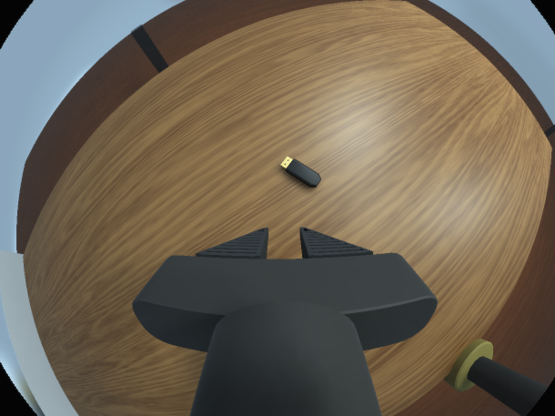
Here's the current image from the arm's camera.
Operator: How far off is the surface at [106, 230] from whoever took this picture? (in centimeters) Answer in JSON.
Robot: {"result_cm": 25.8}
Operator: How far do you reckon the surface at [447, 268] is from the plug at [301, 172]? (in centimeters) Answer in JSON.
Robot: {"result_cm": 23.0}
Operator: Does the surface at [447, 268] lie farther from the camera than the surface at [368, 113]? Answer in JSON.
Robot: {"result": false}
